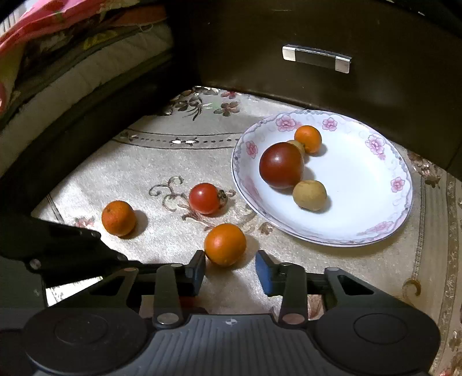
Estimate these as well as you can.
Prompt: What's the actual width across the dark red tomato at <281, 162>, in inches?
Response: Roughly 1.5 inches.

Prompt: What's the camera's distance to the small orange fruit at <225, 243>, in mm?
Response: Roughly 138 millimeters from the viewpoint.

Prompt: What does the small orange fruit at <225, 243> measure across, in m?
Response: About 0.029 meters, judging by the image.

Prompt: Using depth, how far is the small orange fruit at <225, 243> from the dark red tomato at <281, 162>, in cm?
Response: I get 8.2 centimeters.

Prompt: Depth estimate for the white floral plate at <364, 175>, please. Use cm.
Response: It's about 19.1 centimeters away.

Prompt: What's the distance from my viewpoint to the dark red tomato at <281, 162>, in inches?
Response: I'd say 6.8 inches.

